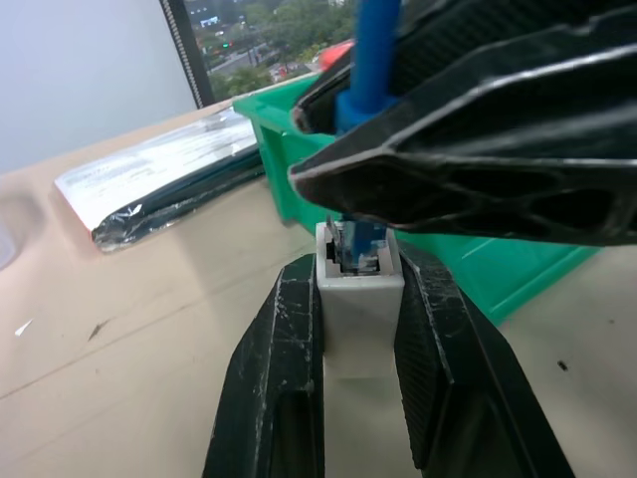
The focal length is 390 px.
Q1. Find which of the surface at [385, 326] and the surface at [301, 228] lies farther from the camera.
A1. The surface at [301, 228]

Q2. Tell me how far into the scene the surface at [244, 371] sits, measured from the camera.
A2. 6.0cm

Q3. From the viewpoint of this shot, is the surface at [182, 282] under 30cm away? Return a boolean.
A3. True

Q4. depth from camera for the surface at [413, 284]
A4. 7.2cm

Q5. depth from camera for the surface at [57, 378]
A5. 18.9cm

Q6. Range to the surface at [106, 212]?
A6. 27.0cm

Q7. If I drew a straight line from the surface at [244, 371] to the surface at [182, 282], how long would it be?
A7. 19.0cm

